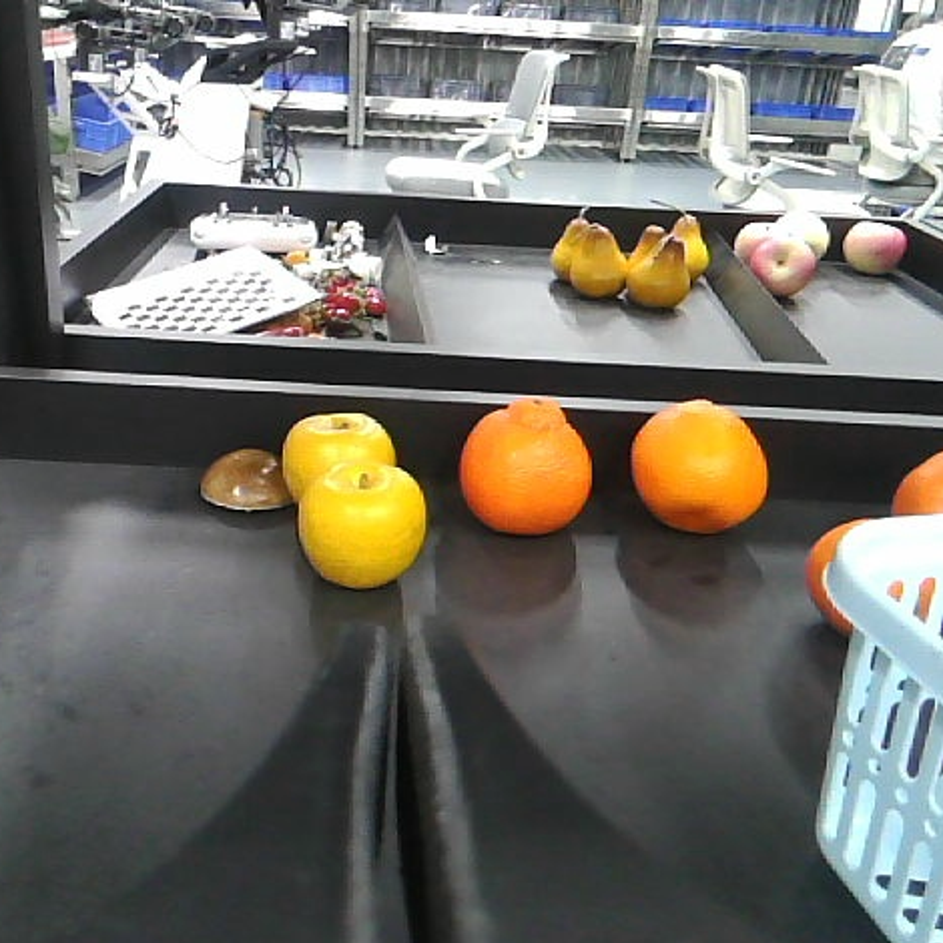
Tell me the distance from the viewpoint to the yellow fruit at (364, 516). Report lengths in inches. 24
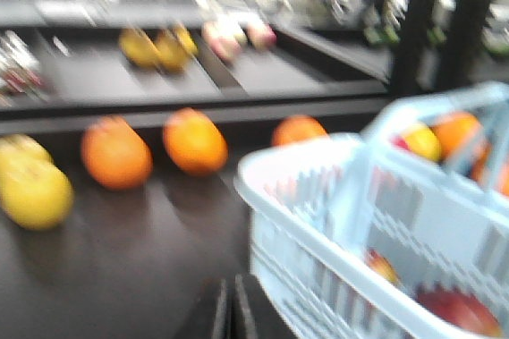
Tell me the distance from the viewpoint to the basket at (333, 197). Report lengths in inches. 21
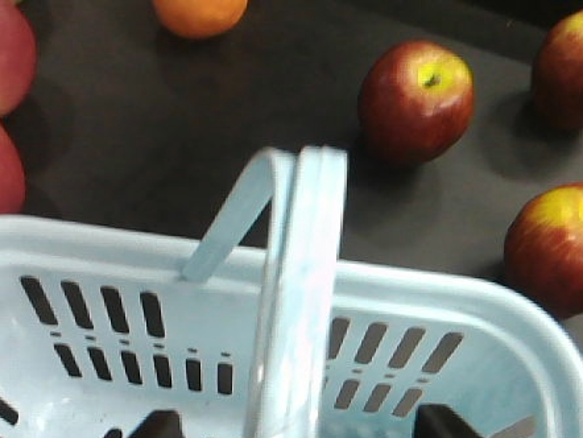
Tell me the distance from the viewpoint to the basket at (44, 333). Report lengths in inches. 12
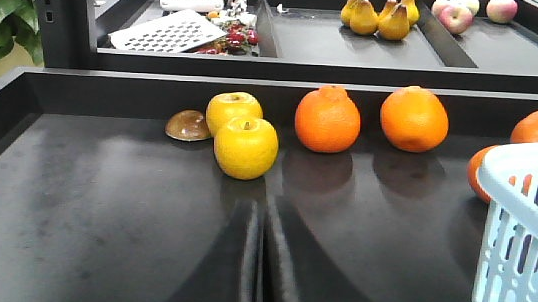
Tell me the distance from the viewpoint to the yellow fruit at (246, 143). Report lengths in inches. 24
